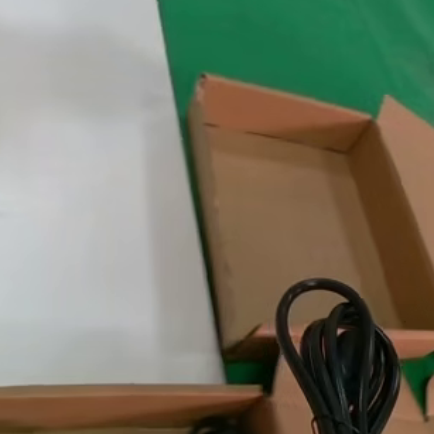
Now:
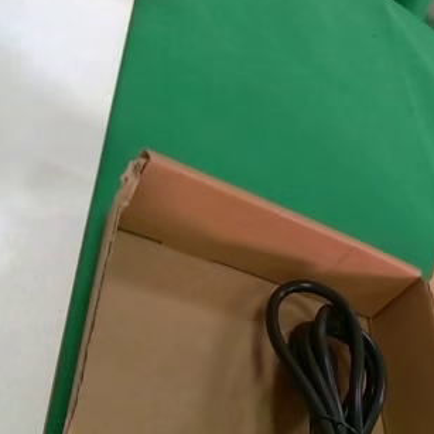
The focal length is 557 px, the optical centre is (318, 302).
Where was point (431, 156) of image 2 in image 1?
[378, 36]
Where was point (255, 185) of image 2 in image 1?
[260, 83]
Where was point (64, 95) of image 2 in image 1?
[141, 50]
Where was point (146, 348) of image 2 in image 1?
[227, 180]
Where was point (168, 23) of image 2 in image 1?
out of view
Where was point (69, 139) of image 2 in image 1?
[153, 76]
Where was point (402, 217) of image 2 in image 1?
[360, 86]
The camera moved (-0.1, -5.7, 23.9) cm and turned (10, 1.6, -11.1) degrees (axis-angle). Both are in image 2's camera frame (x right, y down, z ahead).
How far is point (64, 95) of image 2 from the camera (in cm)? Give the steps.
Match in image 1: (141, 50)
Lens distortion: small
With the camera's turn undone = (141, 50) rotated by (-10, -1.6, 11.1) degrees = (176, 129)
Parallax in x = 176 - 64 = 112 px
Pixels from centre = 176 - 318 = -142 px
Depth = (focal length * move right - pixels from centre * move ahead) / parallax = (557 * (-0.1) - (-142) * 23.9) / 112 = (-55.7 - (-3393.8)) / 112 = 3338.1 / 112 = 29.8 cm
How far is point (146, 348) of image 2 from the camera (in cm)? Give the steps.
Match in image 1: (227, 180)
Lens distortion: small
With the camera's turn undone = (227, 180) rotated by (-10, -1.6, 11.1) degrees = (229, 262)
Parallax in y = 262 - 348 = -86 px
Pixels from centre = 262 - 302 = -40 px
Depth = (focal length * move down - pixels from centre * move ahead) / parallax = (557 * (-5.7) - (-40) * 23.9) / (-86) = (-3174.9 - (-956)) / (-86) = -2218.9 / (-86) = 25.8 cm
